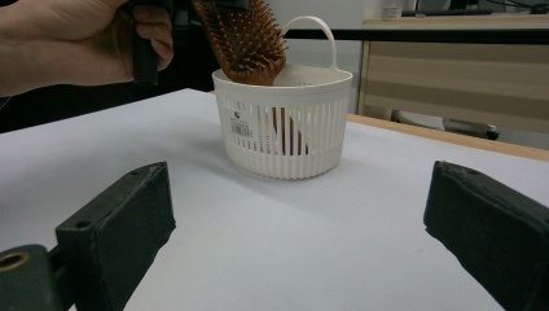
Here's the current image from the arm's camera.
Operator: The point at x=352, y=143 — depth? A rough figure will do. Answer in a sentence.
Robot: The point at x=352, y=143 appears at a camera distance of 38 cm.
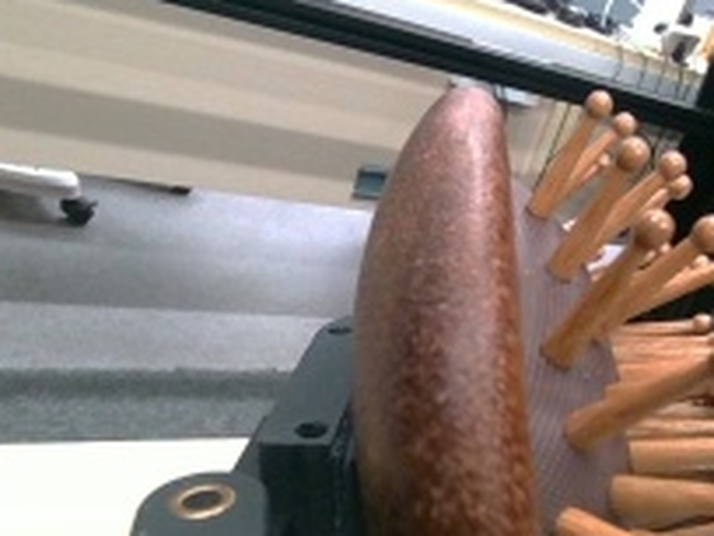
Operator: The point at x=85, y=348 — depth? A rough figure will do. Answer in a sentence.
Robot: The point at x=85, y=348 appears at a camera distance of 140 cm.
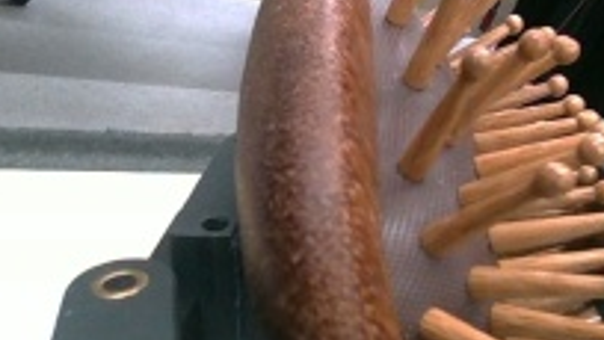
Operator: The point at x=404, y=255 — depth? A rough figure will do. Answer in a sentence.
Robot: The point at x=404, y=255 appears at a camera distance of 8 cm.
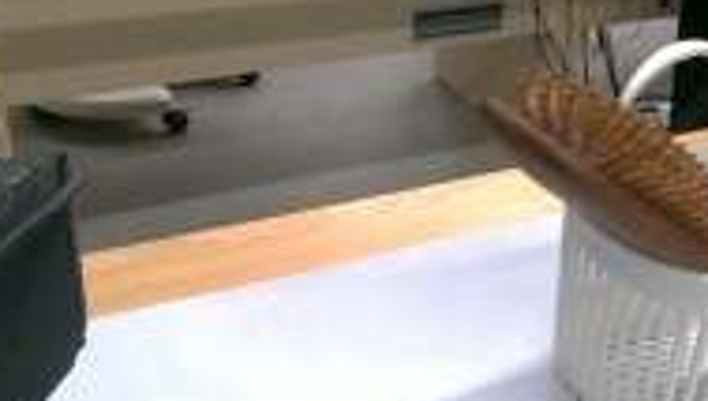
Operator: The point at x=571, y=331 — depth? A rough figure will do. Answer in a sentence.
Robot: The point at x=571, y=331 appears at a camera distance of 38 cm.
